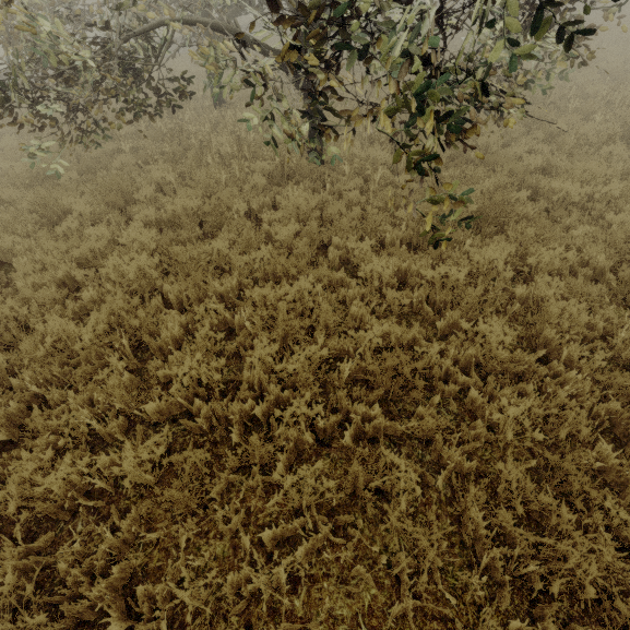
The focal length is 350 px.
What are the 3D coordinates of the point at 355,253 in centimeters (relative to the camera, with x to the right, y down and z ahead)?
(65, -100, 563)

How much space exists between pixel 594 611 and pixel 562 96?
1372cm

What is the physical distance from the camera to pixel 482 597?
2.87m

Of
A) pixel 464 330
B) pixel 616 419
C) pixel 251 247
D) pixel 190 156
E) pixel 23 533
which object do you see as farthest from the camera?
pixel 190 156

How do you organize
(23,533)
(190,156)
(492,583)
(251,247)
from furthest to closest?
(190,156) → (251,247) → (23,533) → (492,583)

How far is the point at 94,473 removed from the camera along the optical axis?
3.47m

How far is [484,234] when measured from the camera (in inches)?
250

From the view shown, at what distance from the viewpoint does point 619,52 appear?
1596 centimetres

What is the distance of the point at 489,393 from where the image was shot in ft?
12.9

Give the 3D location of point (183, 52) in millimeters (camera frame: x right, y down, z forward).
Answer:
(-8677, -17360, 22317)

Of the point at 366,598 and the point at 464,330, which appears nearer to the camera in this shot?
the point at 366,598

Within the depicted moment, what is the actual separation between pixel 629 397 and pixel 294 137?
15.1ft

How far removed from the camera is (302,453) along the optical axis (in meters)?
3.73

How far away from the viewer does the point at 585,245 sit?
18.2 ft

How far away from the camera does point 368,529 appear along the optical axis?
3224 millimetres

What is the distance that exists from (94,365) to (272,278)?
276 cm

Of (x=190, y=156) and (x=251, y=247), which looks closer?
(x=251, y=247)

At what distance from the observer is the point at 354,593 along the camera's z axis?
2.91 metres

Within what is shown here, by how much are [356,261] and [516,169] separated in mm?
4549

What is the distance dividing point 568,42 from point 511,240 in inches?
132

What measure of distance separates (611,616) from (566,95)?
46.0 feet

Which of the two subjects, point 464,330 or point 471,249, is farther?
point 471,249

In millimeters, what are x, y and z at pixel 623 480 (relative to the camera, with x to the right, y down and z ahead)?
(2791, 1493, 3270)
